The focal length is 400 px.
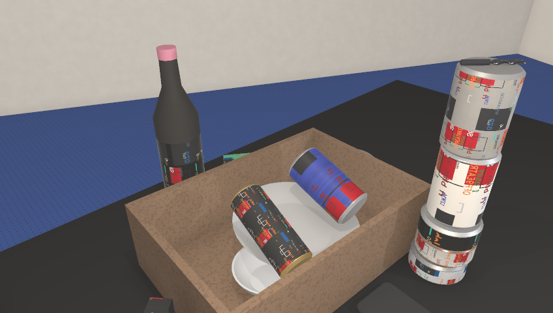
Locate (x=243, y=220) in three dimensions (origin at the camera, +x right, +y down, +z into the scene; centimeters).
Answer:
(-4.6, 8.9, 56.4)

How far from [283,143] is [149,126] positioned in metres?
1.924

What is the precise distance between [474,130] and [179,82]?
0.436 meters

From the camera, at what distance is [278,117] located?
2.591 meters

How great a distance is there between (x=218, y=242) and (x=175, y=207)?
0.338ft

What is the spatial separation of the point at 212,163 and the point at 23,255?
1.289 feet

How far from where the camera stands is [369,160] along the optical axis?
2.257ft

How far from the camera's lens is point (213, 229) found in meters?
0.702

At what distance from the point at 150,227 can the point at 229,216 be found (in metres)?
0.199

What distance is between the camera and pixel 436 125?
106.7 centimetres

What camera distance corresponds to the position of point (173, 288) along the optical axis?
0.525 metres

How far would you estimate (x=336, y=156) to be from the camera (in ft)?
2.458

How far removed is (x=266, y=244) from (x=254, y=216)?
4.3 centimetres

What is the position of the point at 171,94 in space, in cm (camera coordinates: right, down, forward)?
(-16.9, -10.0, 64.5)

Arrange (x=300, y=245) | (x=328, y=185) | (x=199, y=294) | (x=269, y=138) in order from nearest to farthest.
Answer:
(x=199, y=294)
(x=300, y=245)
(x=328, y=185)
(x=269, y=138)

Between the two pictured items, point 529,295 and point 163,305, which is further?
point 529,295

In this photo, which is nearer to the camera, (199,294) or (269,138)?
(199,294)

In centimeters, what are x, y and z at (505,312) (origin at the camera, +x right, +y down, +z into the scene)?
(31.9, 21.7, 56.3)

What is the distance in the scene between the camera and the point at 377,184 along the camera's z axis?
692 millimetres

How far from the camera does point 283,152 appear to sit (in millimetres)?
745

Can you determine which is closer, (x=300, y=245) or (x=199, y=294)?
(x=199, y=294)

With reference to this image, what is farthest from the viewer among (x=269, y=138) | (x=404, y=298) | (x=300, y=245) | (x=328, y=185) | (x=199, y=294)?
(x=269, y=138)

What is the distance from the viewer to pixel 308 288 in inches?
19.23
